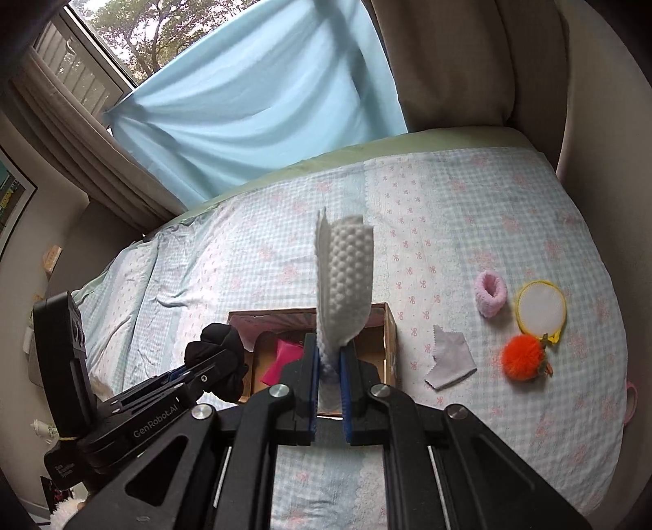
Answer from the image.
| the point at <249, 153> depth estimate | 39.2in. |
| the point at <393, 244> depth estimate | 20.1in. |
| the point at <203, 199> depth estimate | 49.8in. |
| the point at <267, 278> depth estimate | 24.0in. |
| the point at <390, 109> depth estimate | 30.0in. |
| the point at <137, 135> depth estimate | 32.2in. |
